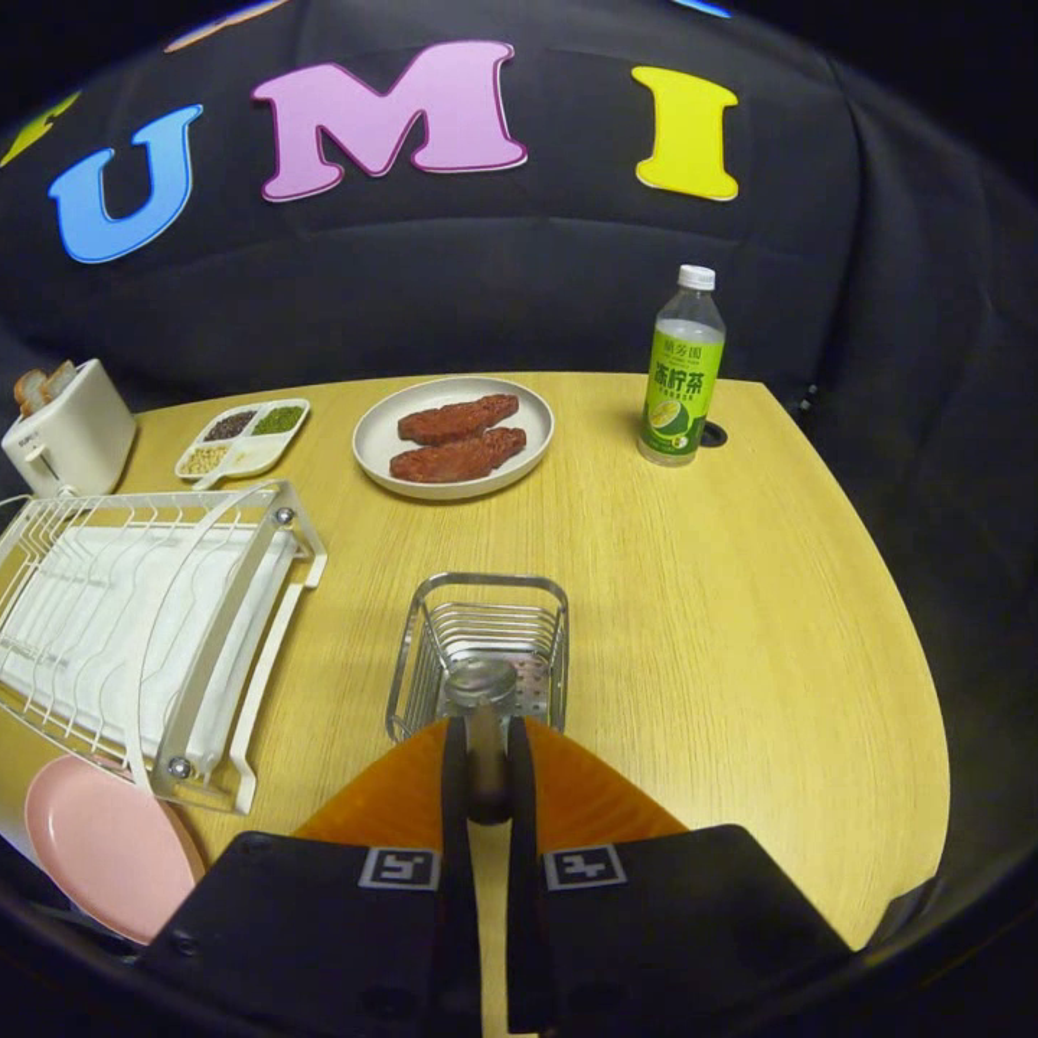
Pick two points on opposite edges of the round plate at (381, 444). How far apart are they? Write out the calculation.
Actual size ≈ 19.5 cm
Edges: (353, 438), (549, 438)
Apparent size = 549 - 353 = 196 px
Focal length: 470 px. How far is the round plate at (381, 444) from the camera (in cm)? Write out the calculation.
Distance = focal length × actual size / apparent size = 470 × 19.5 / 196 = 46.8 cm
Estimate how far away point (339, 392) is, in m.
0.570
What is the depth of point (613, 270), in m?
0.536
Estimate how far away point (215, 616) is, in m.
0.228
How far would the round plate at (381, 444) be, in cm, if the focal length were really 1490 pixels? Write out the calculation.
Distance = focal length × actual size / apparent size = 1490 × 19.5 / 196 = 148.2 cm
